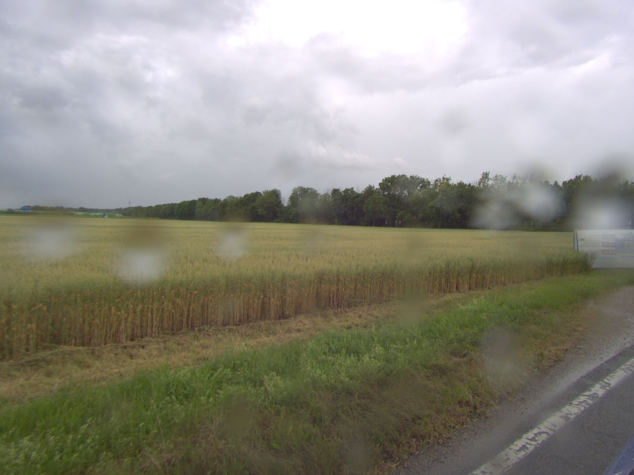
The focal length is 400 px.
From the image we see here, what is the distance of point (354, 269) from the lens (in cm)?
887

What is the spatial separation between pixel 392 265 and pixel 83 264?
6651 millimetres

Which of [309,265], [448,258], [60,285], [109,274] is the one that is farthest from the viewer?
[448,258]

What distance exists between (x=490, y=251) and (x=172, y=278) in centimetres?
1157

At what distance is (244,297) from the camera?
7554mm

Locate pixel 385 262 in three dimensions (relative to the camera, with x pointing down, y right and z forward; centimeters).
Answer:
(59, 171, 984)

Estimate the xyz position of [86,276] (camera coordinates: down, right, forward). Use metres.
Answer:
(0.57, -3.49, 6.17)

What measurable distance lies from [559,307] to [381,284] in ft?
12.3

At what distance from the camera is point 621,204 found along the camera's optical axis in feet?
236

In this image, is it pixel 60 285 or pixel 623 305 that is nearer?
pixel 60 285

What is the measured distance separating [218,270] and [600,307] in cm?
762

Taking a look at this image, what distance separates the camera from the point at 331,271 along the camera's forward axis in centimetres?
874

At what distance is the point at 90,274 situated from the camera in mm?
6352

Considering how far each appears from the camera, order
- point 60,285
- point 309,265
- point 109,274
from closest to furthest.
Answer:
point 60,285 < point 109,274 < point 309,265

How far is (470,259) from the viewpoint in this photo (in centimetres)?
1178

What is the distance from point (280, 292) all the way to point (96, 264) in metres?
3.49

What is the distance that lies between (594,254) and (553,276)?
16.1ft

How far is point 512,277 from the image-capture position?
1338 cm

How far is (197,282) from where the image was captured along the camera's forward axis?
6.75 m

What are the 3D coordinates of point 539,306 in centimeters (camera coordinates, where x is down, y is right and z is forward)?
(131, 441, 777)

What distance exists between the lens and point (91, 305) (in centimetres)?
602

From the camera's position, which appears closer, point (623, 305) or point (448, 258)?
point (623, 305)

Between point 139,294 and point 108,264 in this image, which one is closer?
point 139,294
